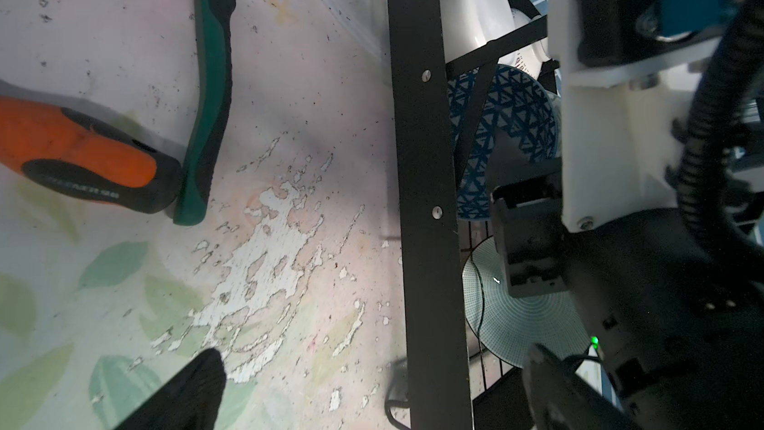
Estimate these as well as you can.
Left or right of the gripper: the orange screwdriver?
Left.

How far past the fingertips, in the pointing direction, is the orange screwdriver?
4.7 cm.

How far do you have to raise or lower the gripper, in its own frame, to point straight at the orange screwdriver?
Up 4.6 cm.

